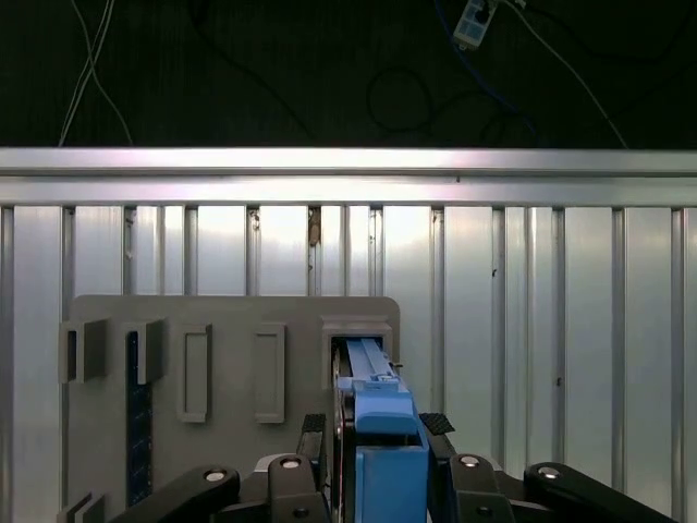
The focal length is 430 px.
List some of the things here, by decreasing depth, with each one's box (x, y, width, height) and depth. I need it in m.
1. white power strip: [453, 0, 45, 50], 1.118 m
2. dark blue strip: [126, 332, 26, 175], 0.254 m

